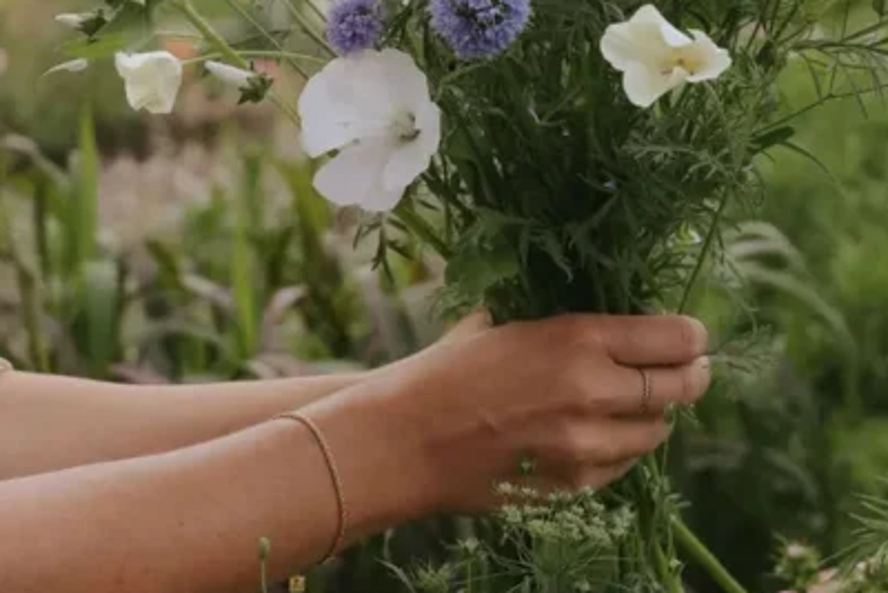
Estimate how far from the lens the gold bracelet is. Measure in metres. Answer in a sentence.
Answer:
The gold bracelet sits about 1.33m away.
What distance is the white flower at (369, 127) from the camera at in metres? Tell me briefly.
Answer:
Approximately 1.22m.
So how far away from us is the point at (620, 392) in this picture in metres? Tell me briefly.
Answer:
Approximately 1.32m.
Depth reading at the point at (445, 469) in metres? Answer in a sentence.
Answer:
That's 1.34m.
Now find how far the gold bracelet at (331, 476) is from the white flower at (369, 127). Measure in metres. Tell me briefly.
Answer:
Straight line: 0.19m.
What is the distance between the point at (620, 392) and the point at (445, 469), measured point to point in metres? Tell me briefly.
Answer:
0.09m or so.
